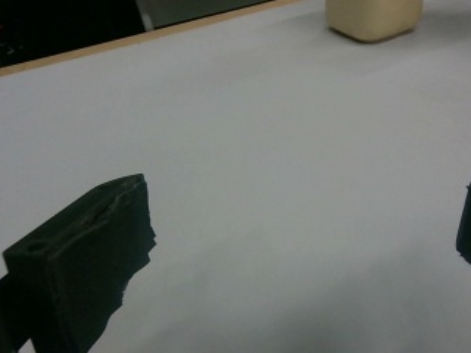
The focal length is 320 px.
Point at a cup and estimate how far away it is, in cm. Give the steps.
Pixel: (374, 19)
Edge pixels: (327, 21), (417, 21)
Apparent size = 417 - 327 = 90 px
True size: about 9.4 cm
Distance = focal length * true size / apparent size = 320 * 9.4 / 90 = 33.4 cm
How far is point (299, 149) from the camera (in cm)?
21.9
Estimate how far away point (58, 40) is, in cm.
148.0
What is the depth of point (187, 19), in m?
1.648
